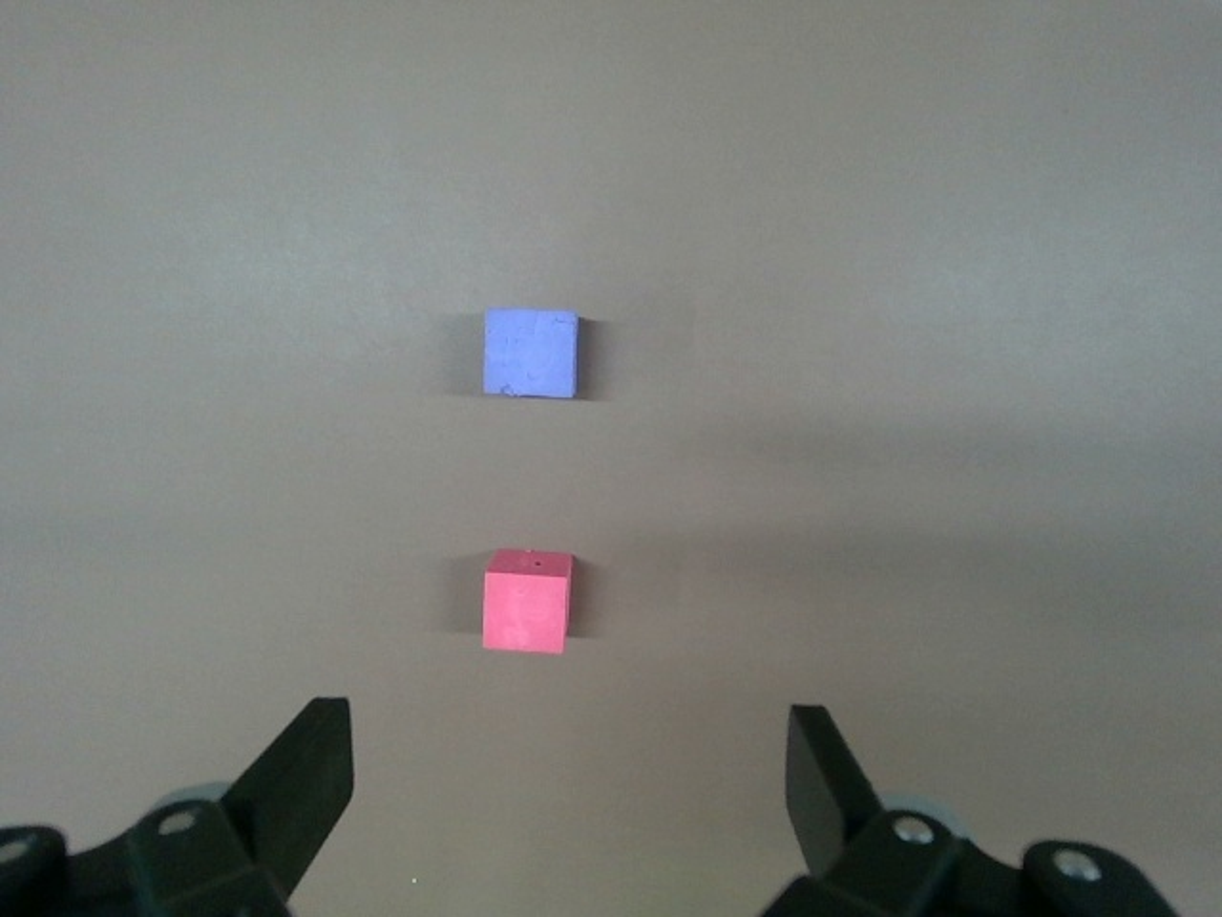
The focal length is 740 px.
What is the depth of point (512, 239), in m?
0.553
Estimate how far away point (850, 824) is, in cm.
11.5
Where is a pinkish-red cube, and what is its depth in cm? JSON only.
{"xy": [526, 602], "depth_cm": 53.8}
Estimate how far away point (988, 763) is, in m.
0.623
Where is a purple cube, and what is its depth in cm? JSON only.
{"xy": [531, 354], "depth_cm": 51.1}
